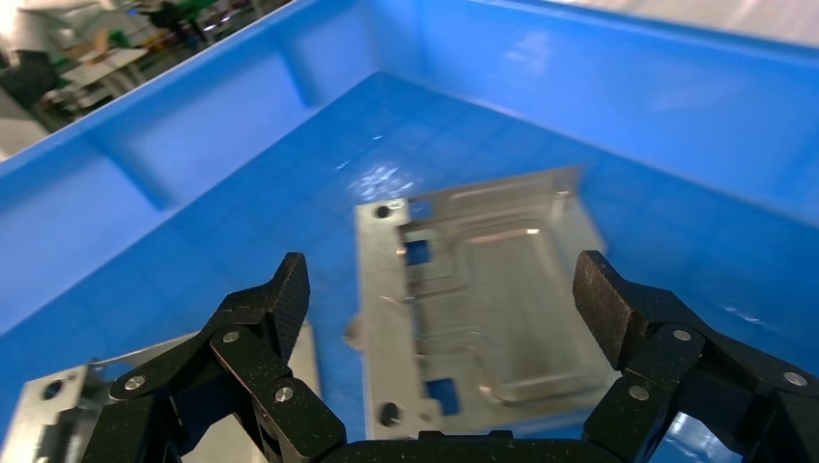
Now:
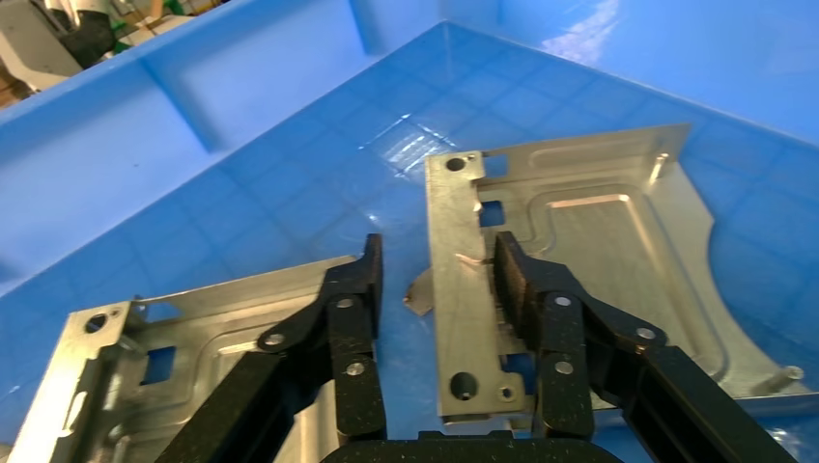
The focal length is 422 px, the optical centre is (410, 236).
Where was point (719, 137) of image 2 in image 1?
[612, 172]
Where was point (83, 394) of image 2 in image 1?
[44, 459]
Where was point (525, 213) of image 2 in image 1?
[449, 250]
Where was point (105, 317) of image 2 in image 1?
[62, 383]
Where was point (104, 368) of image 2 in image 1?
[64, 431]
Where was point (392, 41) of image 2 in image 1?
[330, 92]
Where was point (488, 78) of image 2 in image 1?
[417, 125]
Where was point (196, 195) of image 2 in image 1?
[149, 252]
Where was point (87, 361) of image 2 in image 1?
[46, 427]
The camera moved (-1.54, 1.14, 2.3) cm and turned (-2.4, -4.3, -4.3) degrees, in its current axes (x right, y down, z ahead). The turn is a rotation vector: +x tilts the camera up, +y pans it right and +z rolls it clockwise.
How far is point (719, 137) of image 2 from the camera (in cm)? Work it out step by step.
Match in image 1: (612, 172)
Lens distortion: small
With the camera's turn undone = (612, 172) rotated by (2.4, 4.3, 4.3) degrees = (659, 168)
Parallax in x = 659 − 719 = -60 px
Pixels from centre = 659 − 410 = 249 px
Depth = (focal length × move right − pixels from centre × move ahead) ÷ parallax = (422 × (-1.54) − 249 × 2.3) ÷ (-60) = (-649.88 − 572.7) ÷ (-60) = -1222.58 ÷ (-60) = 20.4 cm
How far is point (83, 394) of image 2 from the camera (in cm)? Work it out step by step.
Match in image 1: (44, 459)
Lens distortion: small
With the camera's turn undone = (44, 459) rotated by (2.4, 4.3, 4.3) degrees = (89, 400)
Parallax in x = 89 − 83 = 6 px, too small to triangulate
Depth ≈ 14.7 cm
